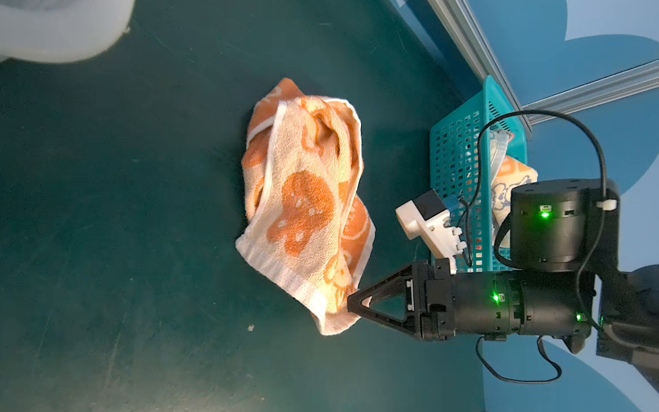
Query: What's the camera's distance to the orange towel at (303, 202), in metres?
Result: About 0.260 metres.
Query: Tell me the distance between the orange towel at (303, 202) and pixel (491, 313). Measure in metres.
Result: Straight line: 0.179 metres.
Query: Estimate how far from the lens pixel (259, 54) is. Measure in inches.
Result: It's about 11.3 inches away.
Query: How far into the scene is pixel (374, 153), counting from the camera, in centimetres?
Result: 40.8 centimetres or so.
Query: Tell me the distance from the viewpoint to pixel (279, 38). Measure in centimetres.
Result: About 30.8 centimetres.
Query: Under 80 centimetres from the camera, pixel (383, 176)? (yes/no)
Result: yes
